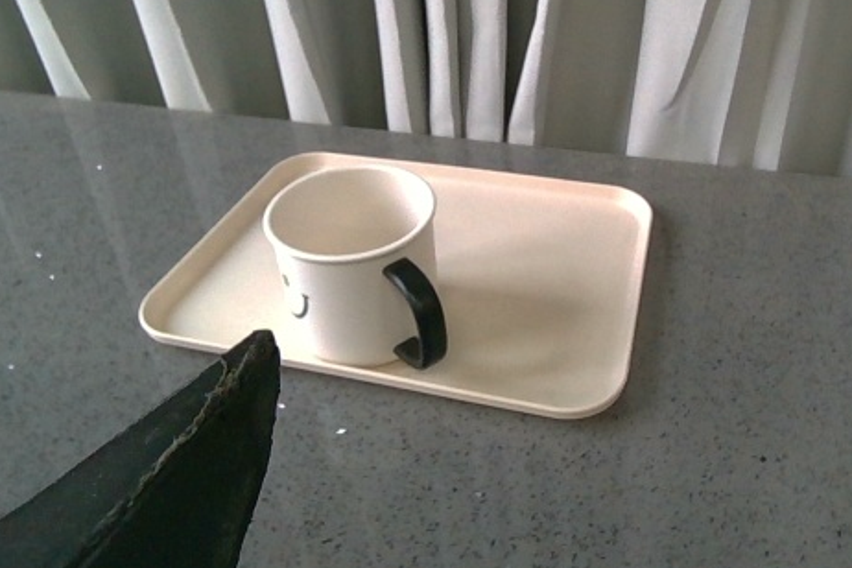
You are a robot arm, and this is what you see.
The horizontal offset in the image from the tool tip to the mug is 9.8 centimeters to the left.
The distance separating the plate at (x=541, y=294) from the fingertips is 41.0 centimeters.
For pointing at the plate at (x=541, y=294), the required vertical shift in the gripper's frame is down.
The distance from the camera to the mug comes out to 37.8 centimeters.
